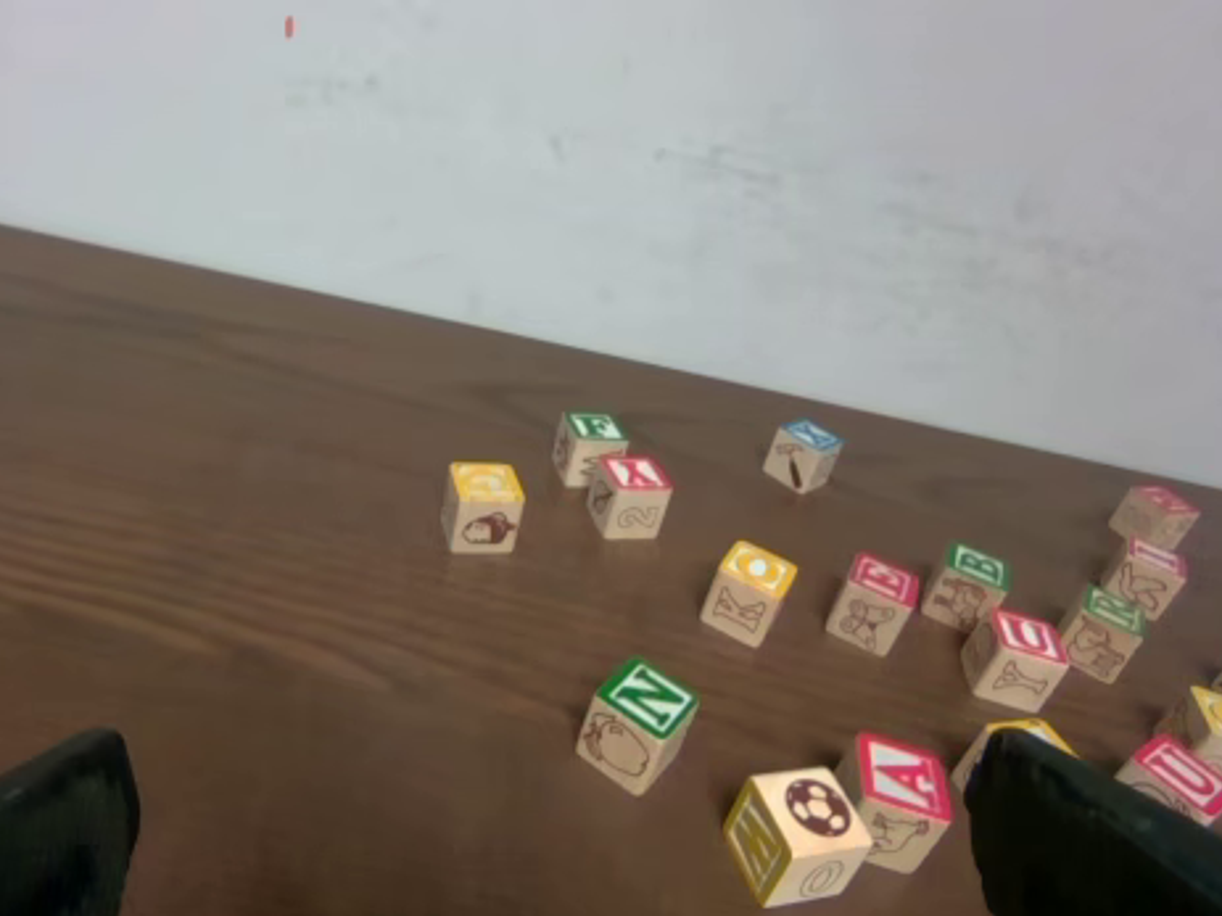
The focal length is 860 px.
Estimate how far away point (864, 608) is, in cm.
38.5
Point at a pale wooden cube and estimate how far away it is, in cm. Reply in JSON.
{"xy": [798, 843], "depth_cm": 25.8}
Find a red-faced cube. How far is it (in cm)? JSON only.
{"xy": [1009, 655], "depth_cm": 36.6}
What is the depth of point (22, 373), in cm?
44.5
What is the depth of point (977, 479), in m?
0.57
